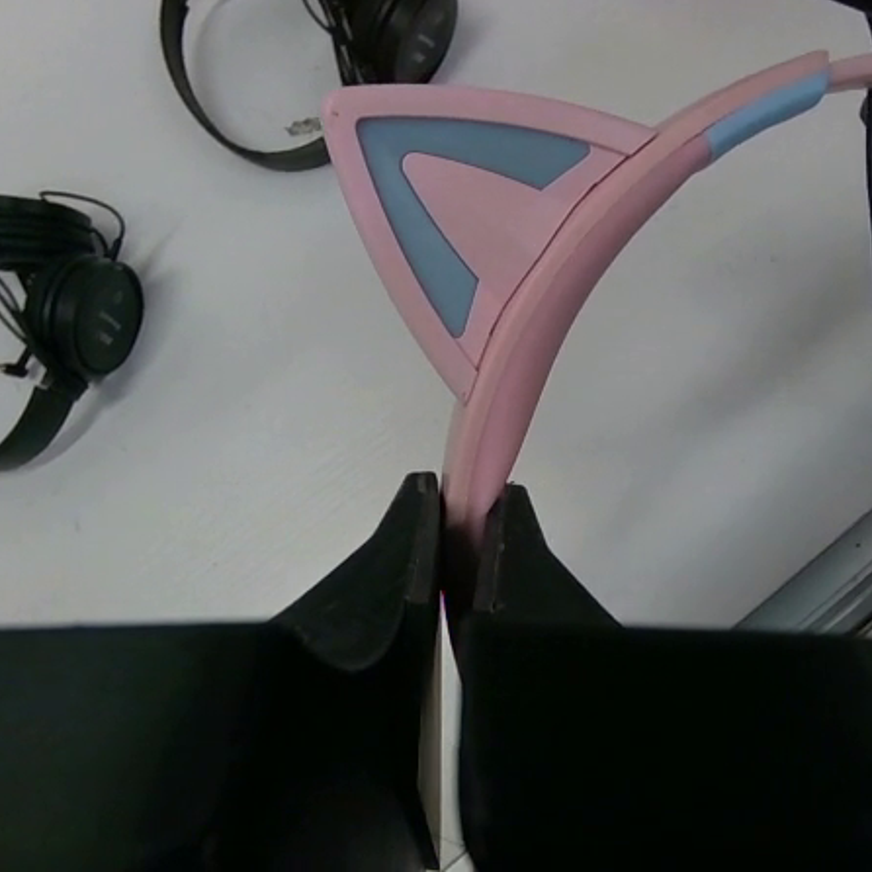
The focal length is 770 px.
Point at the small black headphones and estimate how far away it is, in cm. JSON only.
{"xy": [77, 323], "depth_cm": 40.0}
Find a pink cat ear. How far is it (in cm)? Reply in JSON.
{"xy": [462, 178], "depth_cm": 11.2}
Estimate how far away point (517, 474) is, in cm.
42.4
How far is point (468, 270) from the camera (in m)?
0.114
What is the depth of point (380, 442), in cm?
43.3
